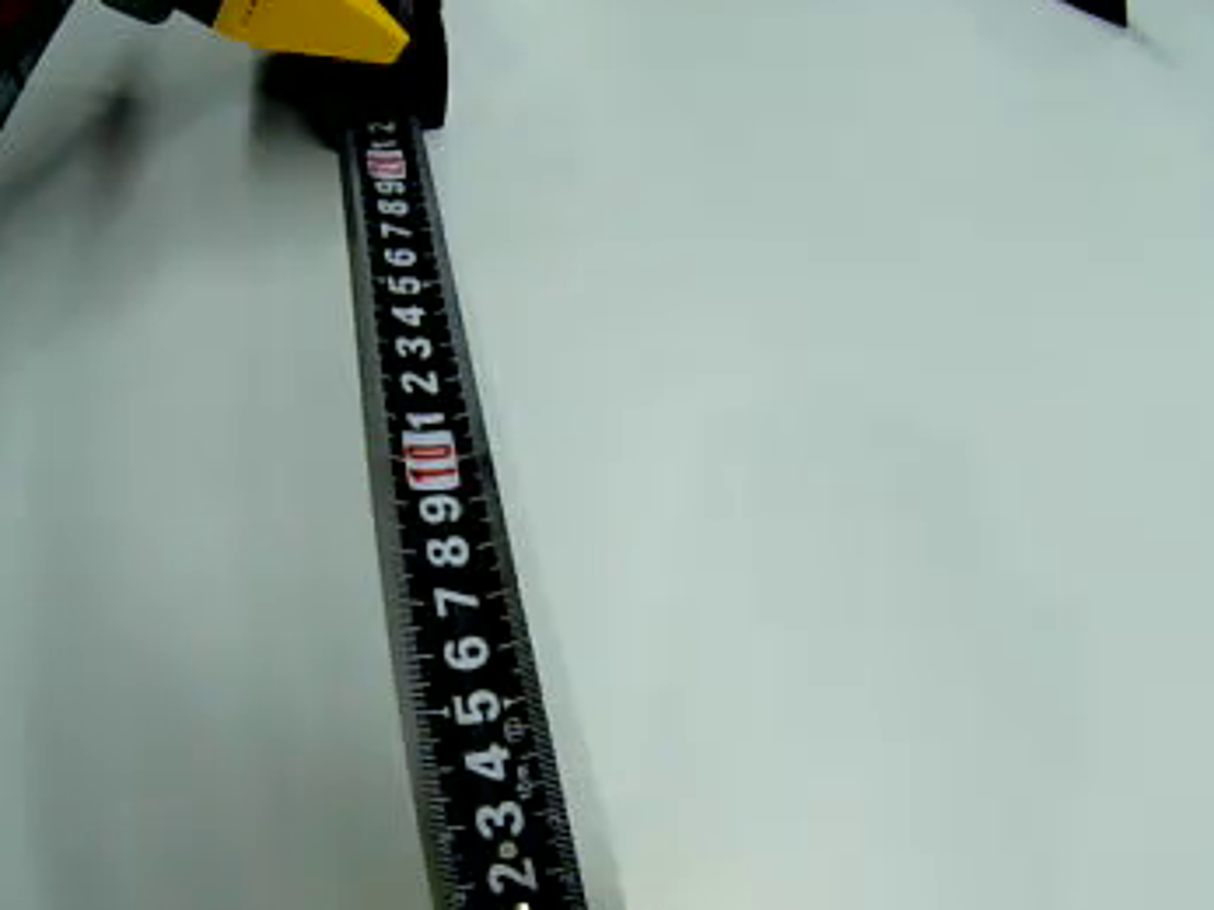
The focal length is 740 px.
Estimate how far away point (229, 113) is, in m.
0.209
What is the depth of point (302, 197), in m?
0.190
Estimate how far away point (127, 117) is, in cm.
21.6
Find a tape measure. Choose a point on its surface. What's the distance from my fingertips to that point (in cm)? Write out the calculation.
Where the fingertips would meet: pixel (556, 907), depth ≈ 12.5 cm
Tape measure: pixel (477, 729), depth ≈ 11.8 cm
Forward = object depth - fingertip depth = 11.8 - 12.5 = -0.7 cm
Right of the fingertips ≈ -1.3 cm
Down from the fingertips ≈ -3.6 cm
Distance = √(forward² + right² + down²) = √((-0.7)² + (-1.3)² + (-3.6)²) = 3.9 cm
